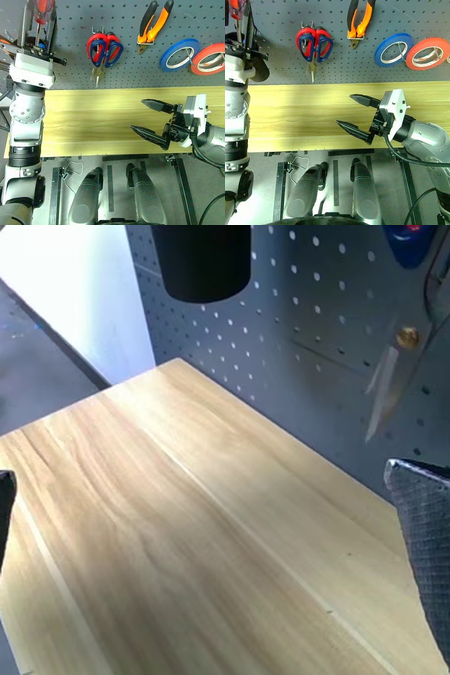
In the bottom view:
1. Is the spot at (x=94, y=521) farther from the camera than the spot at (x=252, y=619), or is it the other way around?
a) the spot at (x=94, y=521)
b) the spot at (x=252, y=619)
a) the spot at (x=94, y=521)
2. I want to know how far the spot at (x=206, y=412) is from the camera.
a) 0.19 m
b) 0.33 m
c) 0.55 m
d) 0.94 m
c) 0.55 m
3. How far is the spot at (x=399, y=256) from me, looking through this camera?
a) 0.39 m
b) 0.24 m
b) 0.24 m
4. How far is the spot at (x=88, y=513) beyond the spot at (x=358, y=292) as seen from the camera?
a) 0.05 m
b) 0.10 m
b) 0.10 m
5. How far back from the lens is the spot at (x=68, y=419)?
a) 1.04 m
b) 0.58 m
b) 0.58 m
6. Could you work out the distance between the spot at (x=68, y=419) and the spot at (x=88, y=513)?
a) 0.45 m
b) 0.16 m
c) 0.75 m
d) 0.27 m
b) 0.16 m
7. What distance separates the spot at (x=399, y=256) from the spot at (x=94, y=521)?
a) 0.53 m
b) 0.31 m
b) 0.31 m
